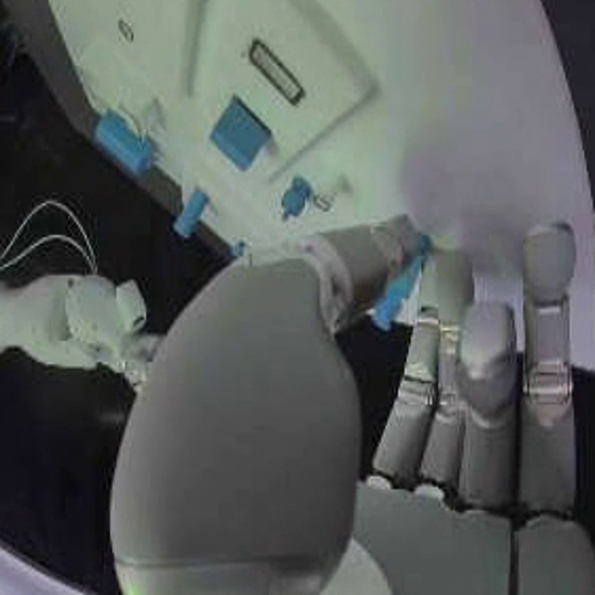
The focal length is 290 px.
Q: The spot at (325, 81) is how far from the camera?
1) 16 cm
2) 9 cm
A: 2)
Q: What's the distance to the spot at (515, 276) from the camera position?
1) 11 cm
2) 20 cm
A: 1)
Q: Let me know the depth of the spot at (197, 123).
1) 18 cm
2) 37 cm
3) 26 cm
A: 1)
Q: Could you estimate how far the spot at (289, 229) is from the camera?
1) 40 cm
2) 68 cm
3) 24 cm
4) 14 cm
A: 3)
Q: Depth to the spot at (272, 98), please.
1) 23 cm
2) 11 cm
A: 2)
Q: depth from camera for the spot at (263, 77)
1) 46 cm
2) 10 cm
3) 17 cm
4) 28 cm
A: 2)
Q: Checking: how far is the spot at (367, 217) from my camera right now?
1) 8 cm
2) 15 cm
A: 2)
